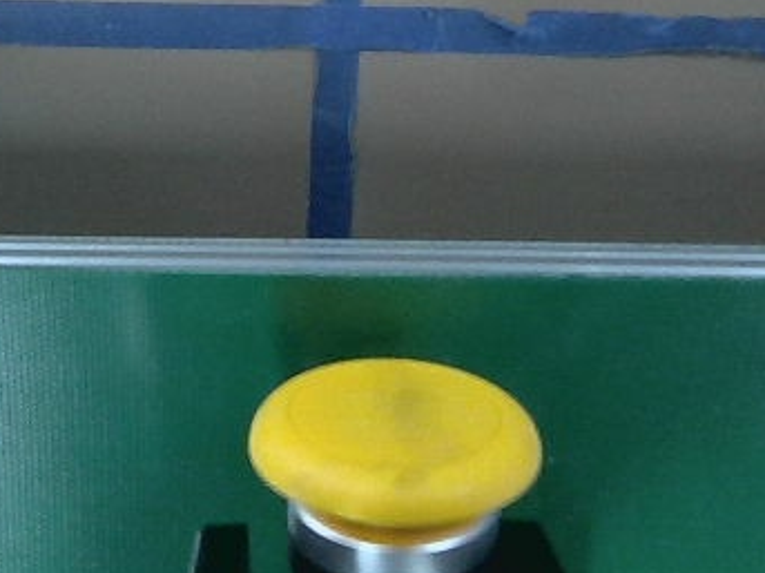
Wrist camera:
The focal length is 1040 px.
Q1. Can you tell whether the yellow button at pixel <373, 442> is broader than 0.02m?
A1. Yep

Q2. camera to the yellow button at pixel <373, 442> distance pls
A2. 14cm or so.

